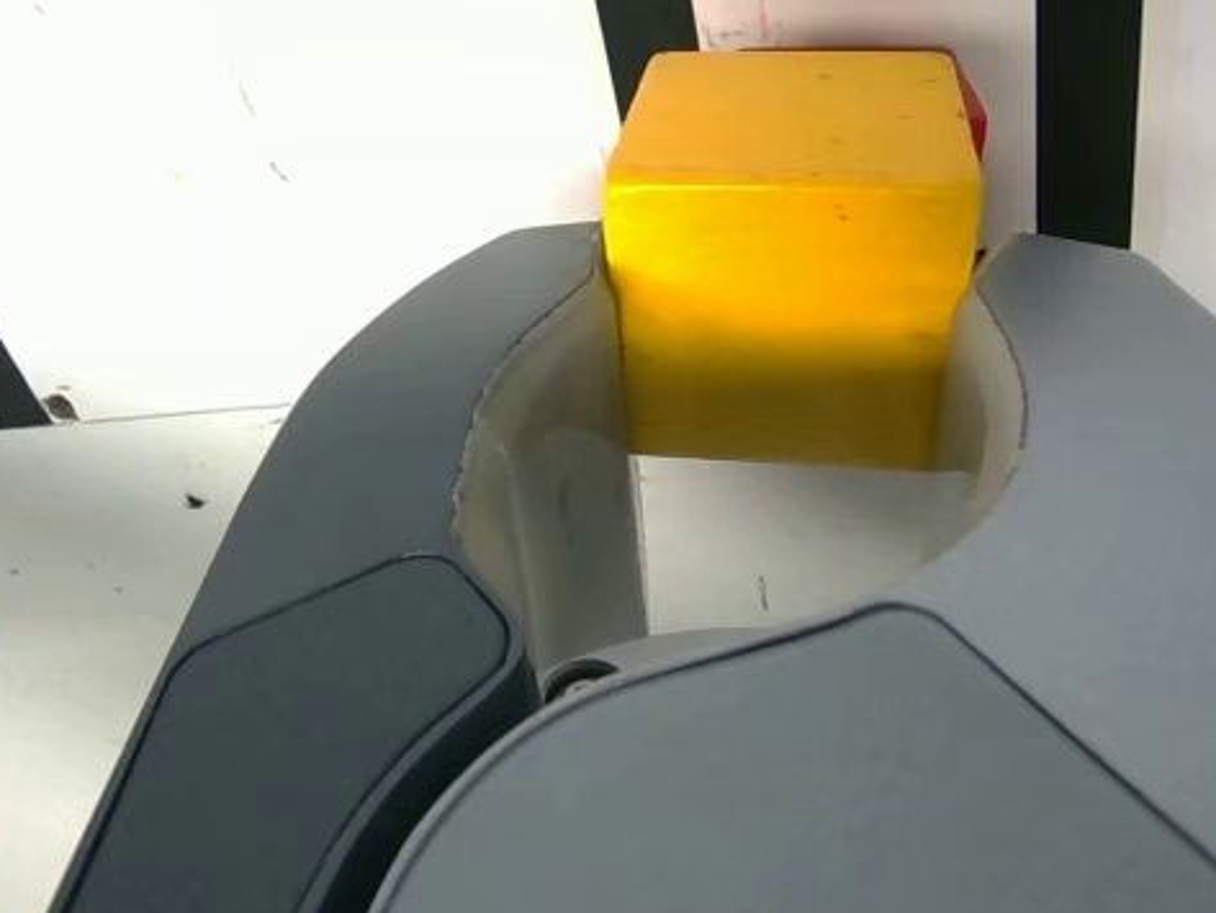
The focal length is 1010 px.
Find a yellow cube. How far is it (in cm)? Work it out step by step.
Pixel: (798, 253)
Opposite edges: (606, 249), (976, 261)
Apparent size = √((976 - 606)² + (261 - 249)²) = 370 px
True size ≈ 3.9 cm
Depth = focal length · true size / apparent size = 1010 · 3.9 / 370 = 10.6 cm
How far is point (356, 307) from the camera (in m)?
0.23
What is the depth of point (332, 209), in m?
0.22
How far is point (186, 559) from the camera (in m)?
0.29
